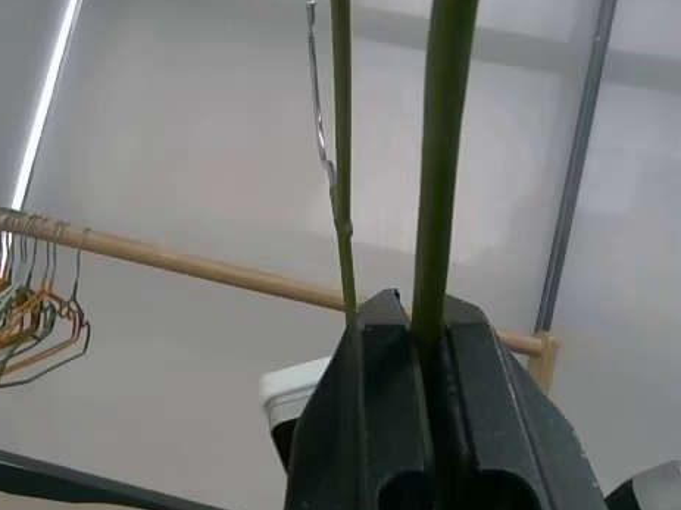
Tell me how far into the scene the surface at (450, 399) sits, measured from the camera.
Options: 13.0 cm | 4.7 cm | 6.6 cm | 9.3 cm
6.6 cm

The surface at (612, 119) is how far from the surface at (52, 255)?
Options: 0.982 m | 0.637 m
0.982 m

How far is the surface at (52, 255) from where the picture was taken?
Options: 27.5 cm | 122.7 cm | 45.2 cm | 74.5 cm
74.5 cm

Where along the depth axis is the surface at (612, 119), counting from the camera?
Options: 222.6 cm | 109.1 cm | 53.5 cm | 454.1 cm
109.1 cm

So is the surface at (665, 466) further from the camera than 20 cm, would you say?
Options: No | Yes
Yes

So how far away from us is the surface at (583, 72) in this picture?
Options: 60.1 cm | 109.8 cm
109.8 cm

